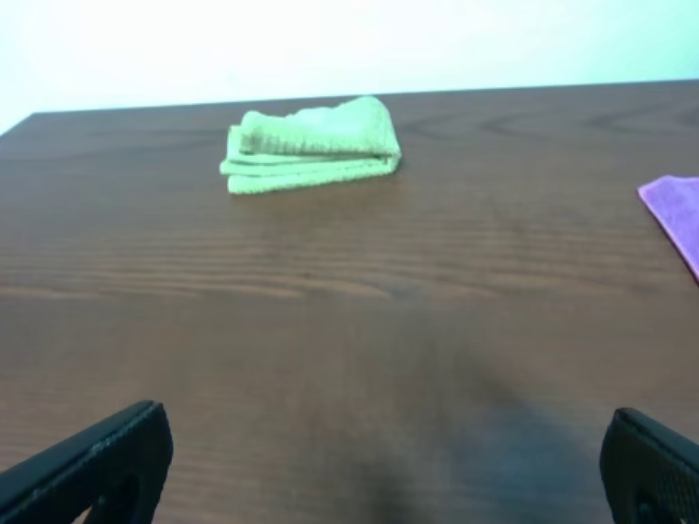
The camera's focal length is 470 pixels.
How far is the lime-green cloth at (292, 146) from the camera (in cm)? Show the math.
Physical size ≈ 15.2 cm
Edge pixels: (227, 155), (393, 133)
Size in the image = √((393 − 227)² + (155 − 133)²) = 167 px
Depth = focal length × physical size / size in the image = 470 × 15.2 / 167 = 42.8 cm
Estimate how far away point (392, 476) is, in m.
0.231
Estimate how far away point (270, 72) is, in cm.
61.3
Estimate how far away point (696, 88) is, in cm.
53.9
